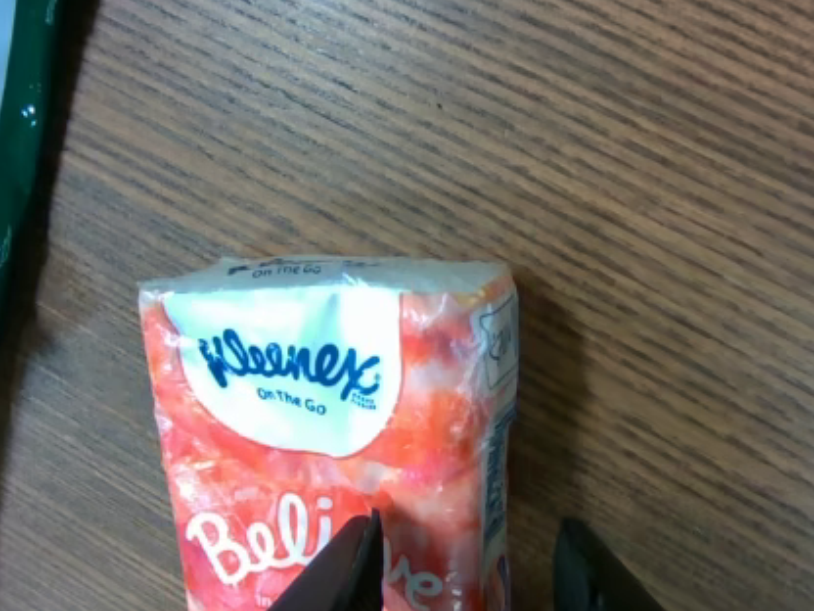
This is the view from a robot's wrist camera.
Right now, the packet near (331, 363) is 3.4 cm from the gripper tips.
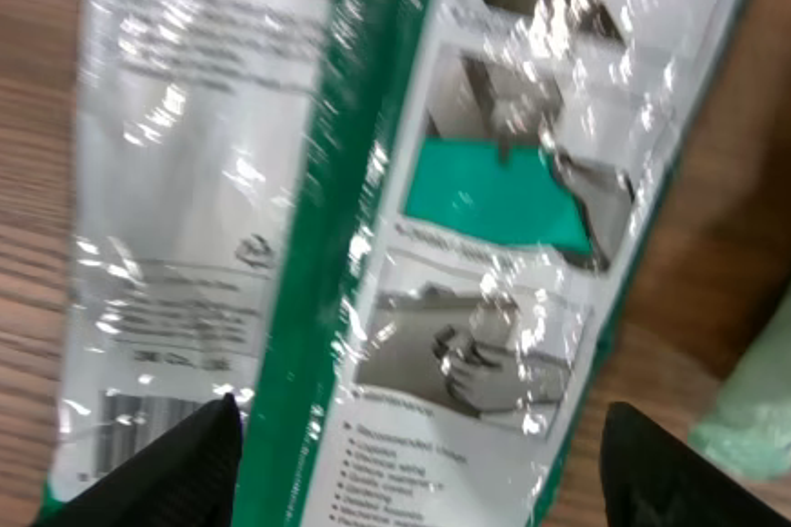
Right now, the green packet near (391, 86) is 7.3 cm from the gripper tips.
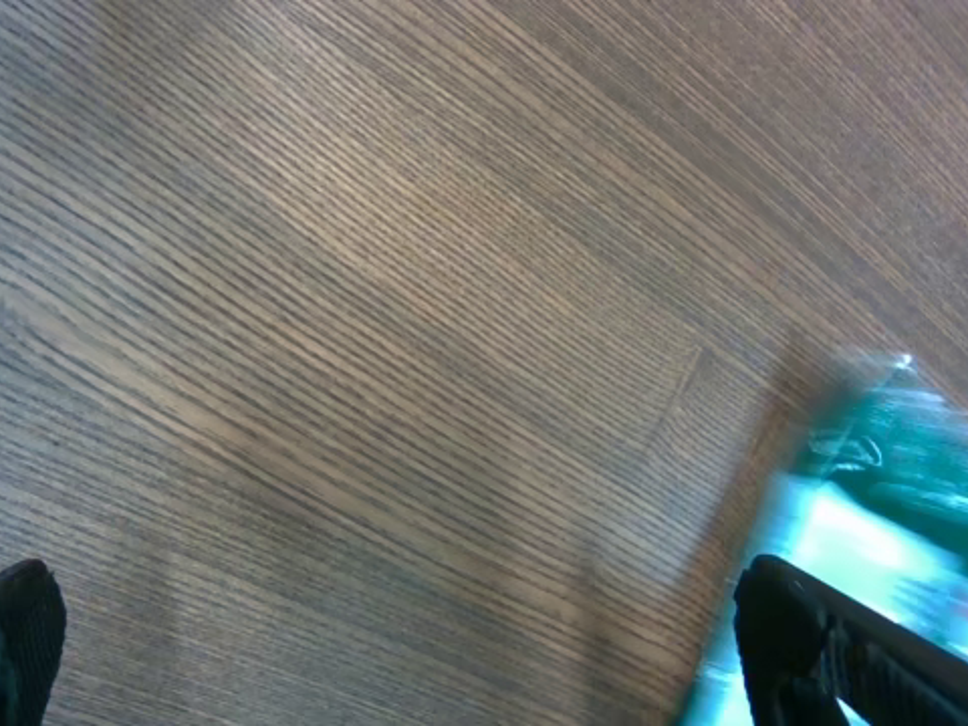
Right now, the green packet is 21.3 cm from the gripper tips.
